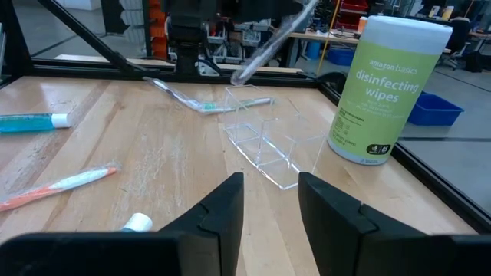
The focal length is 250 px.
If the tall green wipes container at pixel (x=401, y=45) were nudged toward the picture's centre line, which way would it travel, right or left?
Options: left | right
left
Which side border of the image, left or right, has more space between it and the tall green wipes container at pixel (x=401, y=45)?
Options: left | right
left
